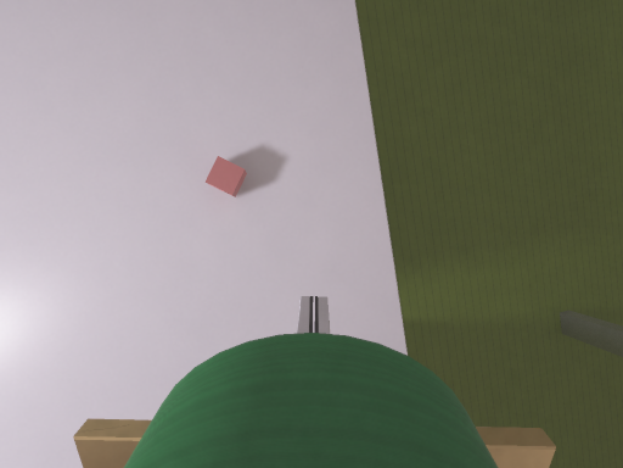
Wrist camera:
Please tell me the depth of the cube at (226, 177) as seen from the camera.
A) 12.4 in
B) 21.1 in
A)
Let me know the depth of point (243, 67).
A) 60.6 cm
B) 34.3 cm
B)
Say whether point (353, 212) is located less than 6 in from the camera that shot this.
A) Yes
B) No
B)
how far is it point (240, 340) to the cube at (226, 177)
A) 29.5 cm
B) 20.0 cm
B)
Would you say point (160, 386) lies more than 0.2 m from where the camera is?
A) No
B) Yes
B)
